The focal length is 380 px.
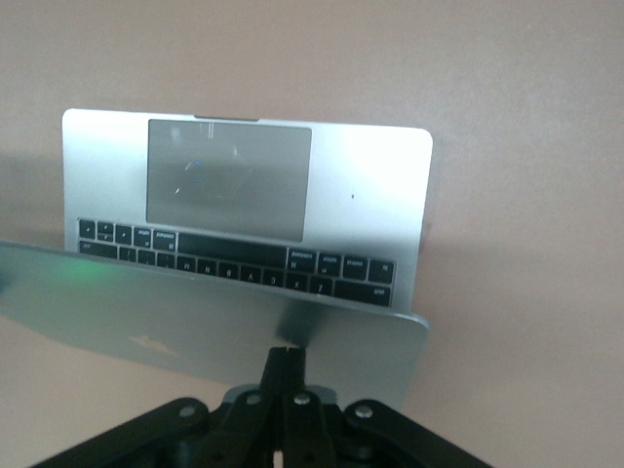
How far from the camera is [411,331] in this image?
0.14 metres

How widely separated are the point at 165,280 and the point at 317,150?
152 mm

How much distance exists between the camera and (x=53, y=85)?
0.32 meters

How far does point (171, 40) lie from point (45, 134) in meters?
0.15

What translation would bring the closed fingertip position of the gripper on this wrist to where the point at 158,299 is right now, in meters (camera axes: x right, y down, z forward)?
(-0.061, -0.030, 0.010)

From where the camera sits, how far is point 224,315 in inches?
6.61

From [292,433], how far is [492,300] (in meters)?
0.21

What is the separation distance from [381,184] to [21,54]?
0.33 metres

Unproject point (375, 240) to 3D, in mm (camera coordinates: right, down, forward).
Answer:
(44, 3, 269)

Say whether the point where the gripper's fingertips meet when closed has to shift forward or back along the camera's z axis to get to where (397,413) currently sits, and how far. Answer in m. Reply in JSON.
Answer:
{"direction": "back", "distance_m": 0.054}

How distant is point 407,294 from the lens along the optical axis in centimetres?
26.9

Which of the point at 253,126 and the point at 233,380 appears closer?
the point at 233,380

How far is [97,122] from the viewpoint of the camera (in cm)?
31.1

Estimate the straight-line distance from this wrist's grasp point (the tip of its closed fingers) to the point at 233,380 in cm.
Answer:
7.0

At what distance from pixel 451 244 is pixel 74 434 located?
39.3 centimetres

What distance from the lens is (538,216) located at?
25.0 centimetres

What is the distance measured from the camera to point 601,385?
25.3cm

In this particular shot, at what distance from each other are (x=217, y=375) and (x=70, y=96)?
0.27 meters

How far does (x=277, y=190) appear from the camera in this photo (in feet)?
0.92

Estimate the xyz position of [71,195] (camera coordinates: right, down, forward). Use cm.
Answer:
(-21.2, -3.5, 32.6)

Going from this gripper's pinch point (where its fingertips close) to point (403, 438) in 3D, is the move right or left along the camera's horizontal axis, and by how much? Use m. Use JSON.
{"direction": "right", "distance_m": 0.034}

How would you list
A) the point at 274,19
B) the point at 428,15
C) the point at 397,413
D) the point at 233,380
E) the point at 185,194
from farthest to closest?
the point at 185,194
the point at 274,19
the point at 428,15
the point at 233,380
the point at 397,413

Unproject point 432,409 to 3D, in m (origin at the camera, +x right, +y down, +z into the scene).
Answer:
(0.088, 0.130, 0.281)

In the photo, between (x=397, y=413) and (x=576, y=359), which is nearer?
(x=397, y=413)

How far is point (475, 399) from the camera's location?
27.3 centimetres

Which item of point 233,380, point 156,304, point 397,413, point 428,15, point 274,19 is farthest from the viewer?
point 274,19
